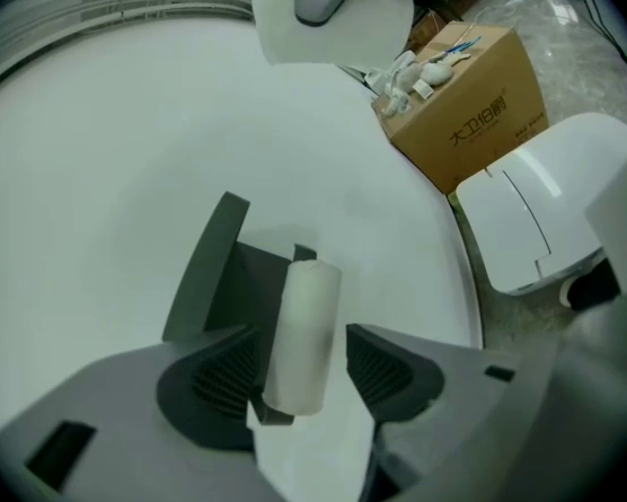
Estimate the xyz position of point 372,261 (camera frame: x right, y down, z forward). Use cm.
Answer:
(10.9, 1.9, 30.4)

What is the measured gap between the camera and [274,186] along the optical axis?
24.9cm

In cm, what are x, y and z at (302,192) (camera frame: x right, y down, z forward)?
(-1.8, -9.8, 27.4)

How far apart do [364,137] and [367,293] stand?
51.5 cm

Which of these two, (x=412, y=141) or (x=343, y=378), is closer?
(x=343, y=378)

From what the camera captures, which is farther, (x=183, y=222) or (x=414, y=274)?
(x=414, y=274)

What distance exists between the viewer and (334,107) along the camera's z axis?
0.482 meters

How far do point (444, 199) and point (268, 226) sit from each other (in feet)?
3.029

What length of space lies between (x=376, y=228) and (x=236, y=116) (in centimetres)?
36.4

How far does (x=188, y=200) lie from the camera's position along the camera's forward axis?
177 millimetres

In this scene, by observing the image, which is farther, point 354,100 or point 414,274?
point 354,100

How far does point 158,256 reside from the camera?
143mm

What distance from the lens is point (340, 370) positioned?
0.673 feet

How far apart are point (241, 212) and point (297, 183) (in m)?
0.181

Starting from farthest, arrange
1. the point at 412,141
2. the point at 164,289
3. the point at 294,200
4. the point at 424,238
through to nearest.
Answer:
the point at 412,141
the point at 424,238
the point at 294,200
the point at 164,289

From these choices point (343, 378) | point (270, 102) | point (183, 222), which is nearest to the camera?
point (183, 222)

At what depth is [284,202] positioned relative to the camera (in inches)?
9.77

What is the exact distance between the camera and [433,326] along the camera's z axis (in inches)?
13.66

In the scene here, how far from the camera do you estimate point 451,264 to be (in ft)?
1.686

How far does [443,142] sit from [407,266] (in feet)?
1.968

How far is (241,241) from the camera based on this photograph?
0.660 ft

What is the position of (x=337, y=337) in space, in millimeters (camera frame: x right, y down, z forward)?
(34, 120, 221)

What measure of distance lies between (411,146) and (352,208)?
1.720 ft
